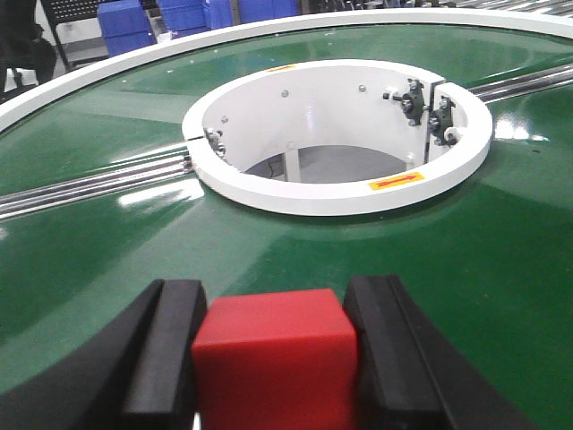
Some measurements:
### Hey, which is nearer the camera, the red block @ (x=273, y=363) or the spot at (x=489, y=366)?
red block @ (x=273, y=363)

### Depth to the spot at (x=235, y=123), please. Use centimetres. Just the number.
110.4

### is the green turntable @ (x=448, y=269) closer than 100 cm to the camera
Yep.

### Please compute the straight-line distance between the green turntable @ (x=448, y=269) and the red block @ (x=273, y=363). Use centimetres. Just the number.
50.3

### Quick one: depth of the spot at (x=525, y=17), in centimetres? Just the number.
128.8

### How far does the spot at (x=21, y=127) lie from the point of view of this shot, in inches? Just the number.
44.3

